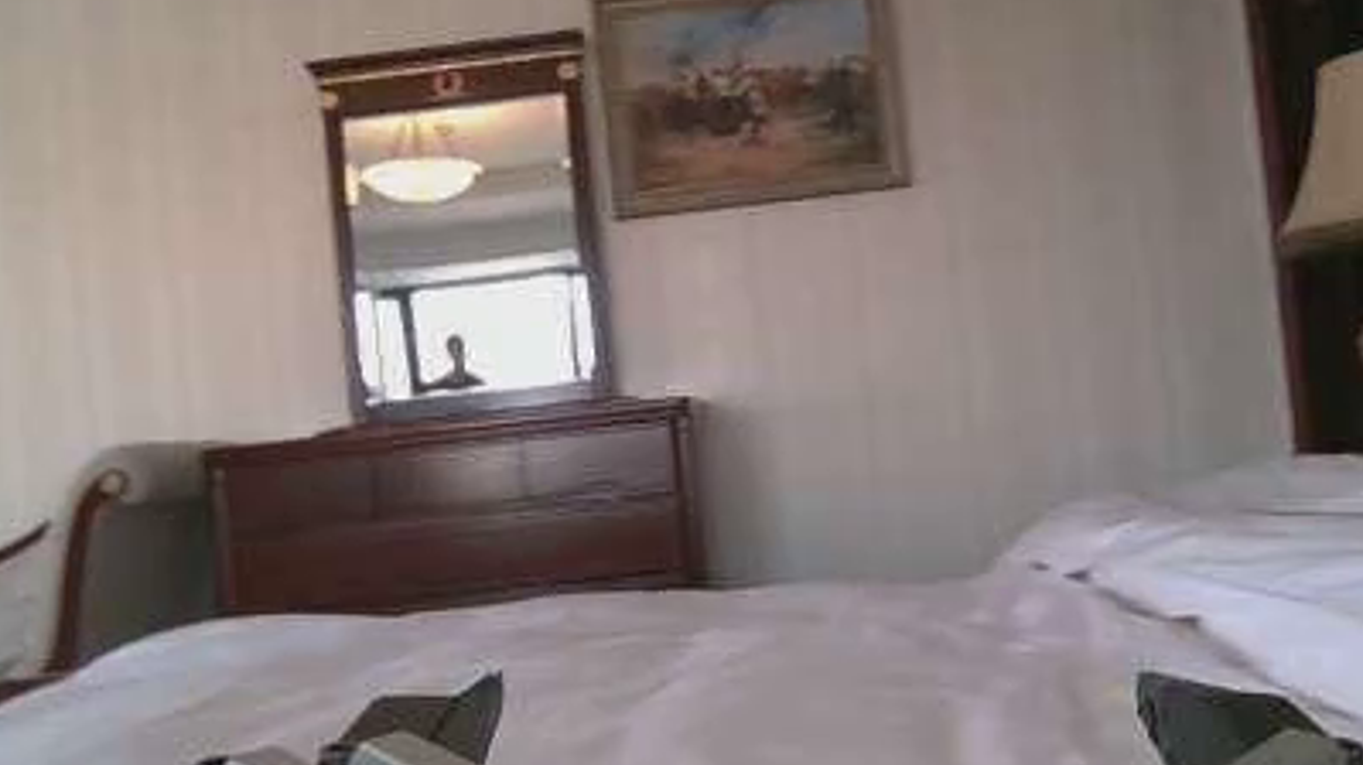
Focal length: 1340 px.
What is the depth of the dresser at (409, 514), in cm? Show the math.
True size ≈ 110.3 cm
Endpoints: (215, 532), (692, 489)
Apparent size = √((692 − 215)² + (532 − 489)²) = 479 px
Distance = focal length × true size / apparent size = 1340 × 110.3 / 479 = 308.6 cm
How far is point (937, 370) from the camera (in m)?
3.529
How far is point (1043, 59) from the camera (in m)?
3.543
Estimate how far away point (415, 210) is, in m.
3.515
